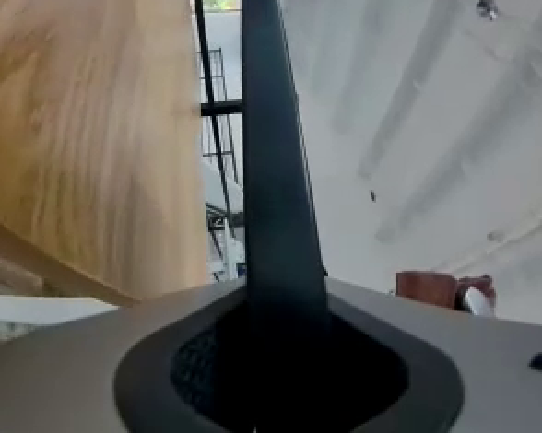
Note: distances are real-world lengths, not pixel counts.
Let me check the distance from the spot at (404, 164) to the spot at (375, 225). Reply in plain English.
It comes to 1.86 meters.
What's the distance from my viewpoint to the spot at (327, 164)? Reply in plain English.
I'd say 6.69 meters.
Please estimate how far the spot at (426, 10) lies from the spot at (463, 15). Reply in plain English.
It's about 0.70 meters.
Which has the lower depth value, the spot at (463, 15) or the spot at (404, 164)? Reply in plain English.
Pretty sure it's the spot at (463, 15).
